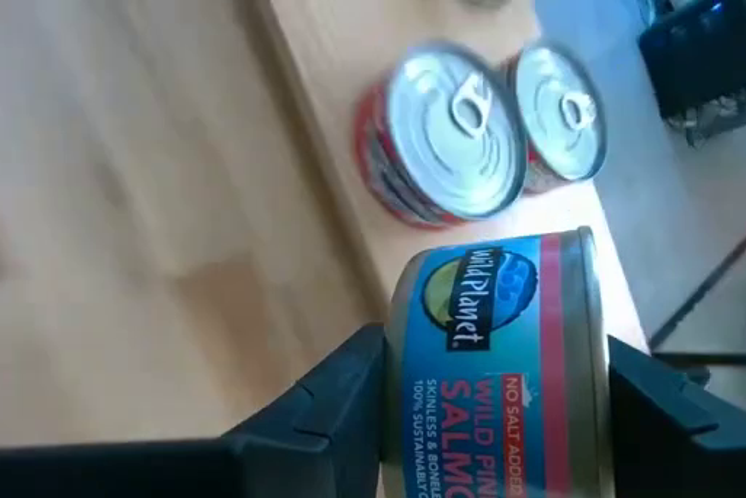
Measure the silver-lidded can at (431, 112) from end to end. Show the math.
Actual size ≈ 7.9 cm
Opposite edges: (415, 48), (459, 222)
Size in the image = √((459 − 415)² + (222 − 48)²) = 179 px
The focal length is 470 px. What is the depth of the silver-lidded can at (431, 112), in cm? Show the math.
Depth = focal length × actual size / size in the image = 470 × 7.9 / 179 = 20.7 cm
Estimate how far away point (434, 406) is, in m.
0.09
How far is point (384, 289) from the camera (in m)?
0.22
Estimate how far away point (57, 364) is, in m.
0.17
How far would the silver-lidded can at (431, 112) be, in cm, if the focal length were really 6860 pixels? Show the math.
Depth = focal length × actual size / size in the image = 6860 × 7.9 / 179 = 302.8 cm
